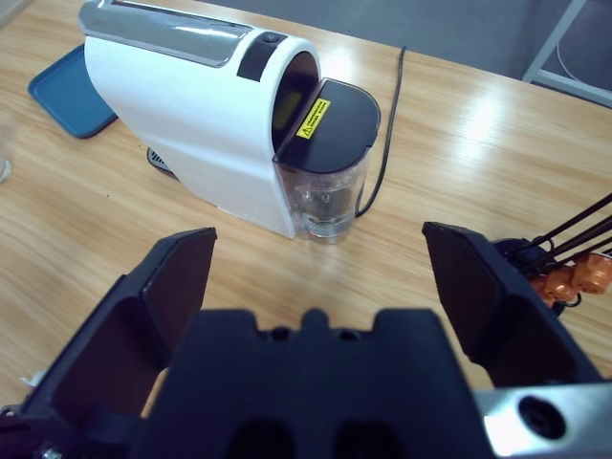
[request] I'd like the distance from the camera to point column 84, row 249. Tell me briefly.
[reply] It's roughly 40.6 cm from the lens.
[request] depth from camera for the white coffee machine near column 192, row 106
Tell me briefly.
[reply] I'd say 23.0 cm.
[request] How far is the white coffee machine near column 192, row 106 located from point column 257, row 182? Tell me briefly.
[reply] About 8.1 cm, straight-line.
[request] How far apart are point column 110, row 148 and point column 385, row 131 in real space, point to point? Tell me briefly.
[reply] Straight line: 45.7 cm.
